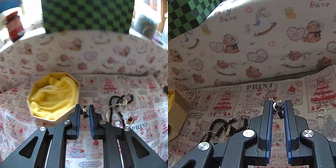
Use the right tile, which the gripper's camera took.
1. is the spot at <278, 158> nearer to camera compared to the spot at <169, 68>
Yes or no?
yes
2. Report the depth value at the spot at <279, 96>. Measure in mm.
238 millimetres
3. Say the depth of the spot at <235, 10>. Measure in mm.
193 millimetres
